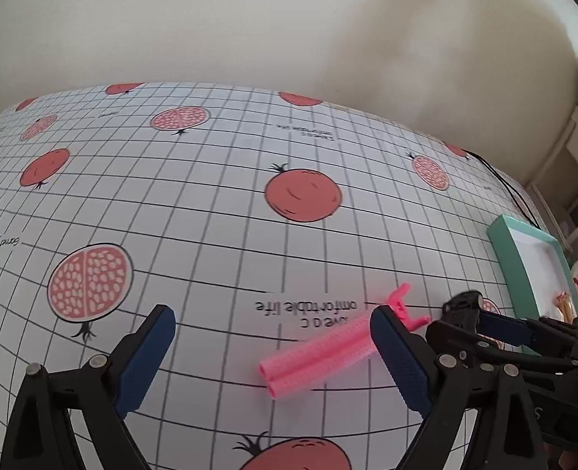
Prompt: Let me know how far beyond the pink zipper-shaped clip seen at <315, 357> the spot at pixel <307, 169> sits along the viewing direction.
1: 258 millimeters
2: 124 millimeters
3: 1116 millimeters
4: 537 millimeters
Response: 2: 124 millimeters

Prompt: Range to the spot at pixel <215, 326>?
1: 40 millimeters
2: 138 millimeters
3: 21 millimeters
4: 74 millimeters
Response: 2: 138 millimeters

Prompt: From the camera's point of view, is the spot at pixel <342, 82> or the spot at pixel <336, 24> farther away?
1: the spot at pixel <342, 82>
2: the spot at pixel <336, 24>
Response: 1: the spot at pixel <342, 82>

Prompt: From the camera's viewpoint, is the spot at pixel <248, 261> closer in than the spot at pixel <308, 335>?
1: Yes
2: No
Response: 2: No

Prompt: i need the depth for the spot at pixel <206, 210>
1: 129 millimeters
2: 188 millimeters
Response: 2: 188 millimeters

